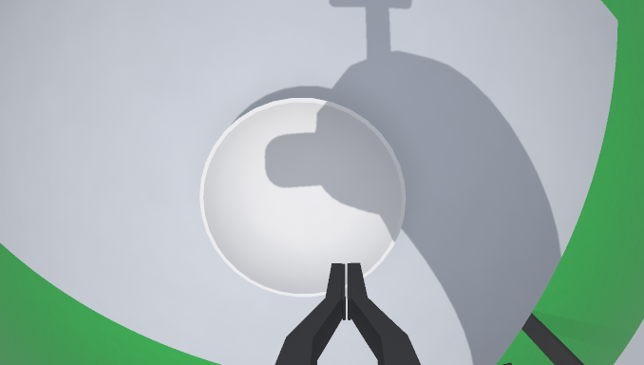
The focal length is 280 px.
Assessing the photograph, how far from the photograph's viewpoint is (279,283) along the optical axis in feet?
0.70

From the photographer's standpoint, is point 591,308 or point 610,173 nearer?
point 610,173

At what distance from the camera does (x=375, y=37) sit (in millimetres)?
197

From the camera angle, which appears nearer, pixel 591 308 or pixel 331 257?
pixel 331 257

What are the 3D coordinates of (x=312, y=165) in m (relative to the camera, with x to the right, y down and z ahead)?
(-0.008, -0.013, 0.214)

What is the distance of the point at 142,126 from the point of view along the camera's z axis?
0.20 metres

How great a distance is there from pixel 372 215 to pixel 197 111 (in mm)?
163

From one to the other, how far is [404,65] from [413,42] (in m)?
0.02

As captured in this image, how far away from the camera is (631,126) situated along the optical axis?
0.94 meters

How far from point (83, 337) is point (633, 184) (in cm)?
375.4

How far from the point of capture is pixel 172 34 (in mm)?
190

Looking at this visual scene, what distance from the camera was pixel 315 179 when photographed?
0.708 feet

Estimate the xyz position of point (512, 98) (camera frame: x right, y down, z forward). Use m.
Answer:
(0.174, -0.080, 0.209)

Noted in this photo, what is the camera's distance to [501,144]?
0.715 feet

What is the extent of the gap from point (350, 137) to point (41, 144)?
33.8 centimetres

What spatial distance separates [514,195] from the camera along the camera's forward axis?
0.23 m

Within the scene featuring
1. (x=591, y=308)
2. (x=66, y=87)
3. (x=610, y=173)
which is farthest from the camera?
(x=591, y=308)
